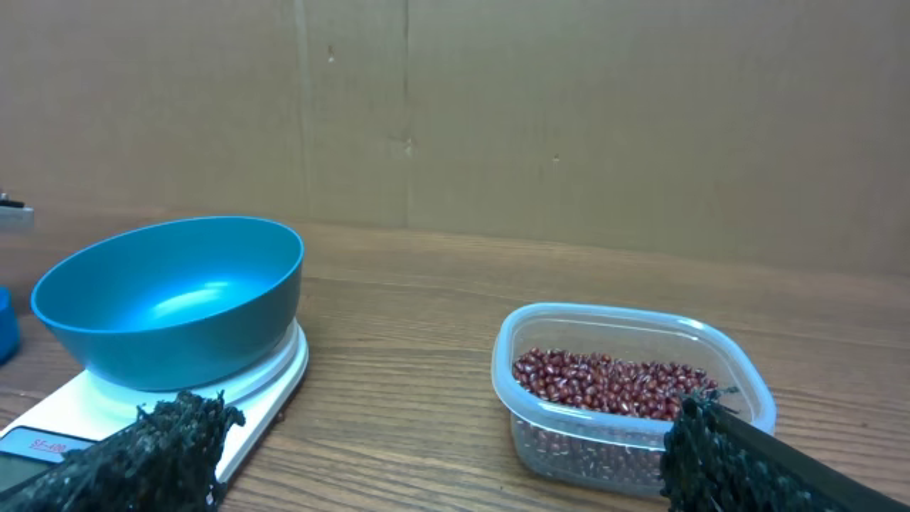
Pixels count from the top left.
<question>gripper needs to avoid the white scale @ <87, 411> — move left or right?</question>
<answer>right</answer>
<question>Which way does the white scale @ <87, 411> have to go in the picture to reach the blue bowl @ <165, 305>? Up or down?</question>
<answer>up</answer>
<question>Quick check: is the blue bowl @ <165, 305> left or right of the hand in the frame?</question>
<answer>left</answer>
